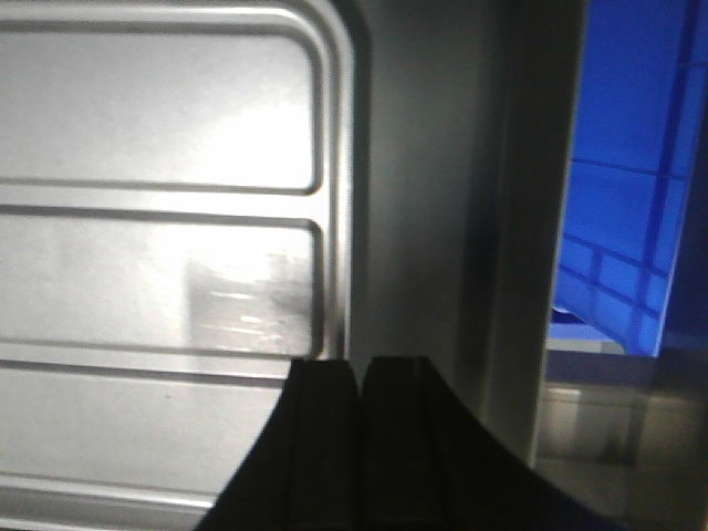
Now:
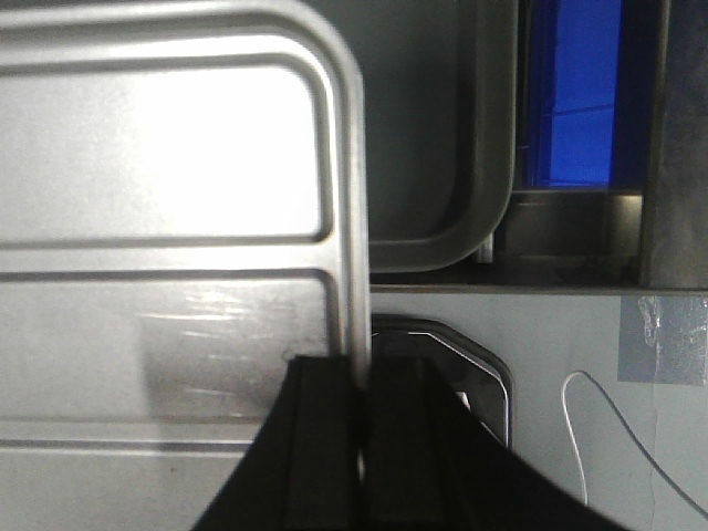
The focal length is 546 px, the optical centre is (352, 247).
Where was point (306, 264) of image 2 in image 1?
[298, 215]
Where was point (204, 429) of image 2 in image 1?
[201, 356]
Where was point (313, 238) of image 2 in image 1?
[305, 191]
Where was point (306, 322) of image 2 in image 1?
[295, 267]
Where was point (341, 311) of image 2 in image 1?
[328, 256]
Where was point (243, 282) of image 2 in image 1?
[243, 227]
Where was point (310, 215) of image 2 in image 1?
[303, 171]
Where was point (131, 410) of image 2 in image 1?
[136, 340]
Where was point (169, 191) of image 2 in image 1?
[178, 142]
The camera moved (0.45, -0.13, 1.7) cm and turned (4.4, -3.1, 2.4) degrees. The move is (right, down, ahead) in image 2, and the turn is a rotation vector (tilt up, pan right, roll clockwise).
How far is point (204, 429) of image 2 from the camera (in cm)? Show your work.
In image 1: (201, 356)
Lens distortion: small
Without the rotation = (201, 356) rotated by (-4.4, 3.1, -2.4) degrees = (235, 404)
Disparity in x = 235 - 204 = 31 px
Pixels from centre = 235 - 352 = -117 px
Depth = (focal length * move right - pixels from centre * move ahead) / disparity = (546 * 0.45 - (-117) * 1.7) / 31 = (245.7 - (-198.9)) / 31 = 444.6 / 31 = 14.3 cm
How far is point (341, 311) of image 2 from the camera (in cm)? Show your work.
In image 1: (328, 256)
Lens distortion: small
Without the rotation = (328, 256) rotated by (-4.4, 3.1, -2.4) degrees = (359, 298)
Disparity in x = 359 - 341 = 18 px
Pixels from centre = 359 - 352 = 7 px
Depth = (focal length * move right - pixels from centre * move ahead) / disparity = (546 * 0.45 - 7 * 1.7) / 18 = (245.7 - 11.9) / 18 = 233.8 / 18 = 13.0 cm
